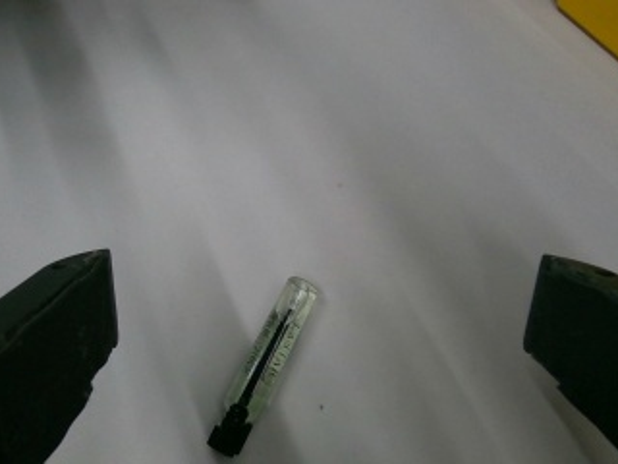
camera-nearest of pixel (561, 314) and pixel (126, 391): Pixel (561, 314).
more distant of pixel (112, 364) / pixel (611, 339): Pixel (112, 364).
pixel (126, 391) to pixel (481, 74) dist: 6.9 inches.
depth of pixel (589, 290): 3.1 inches.
farther item, pixel (464, 194) vs pixel (481, 74): Pixel (481, 74).
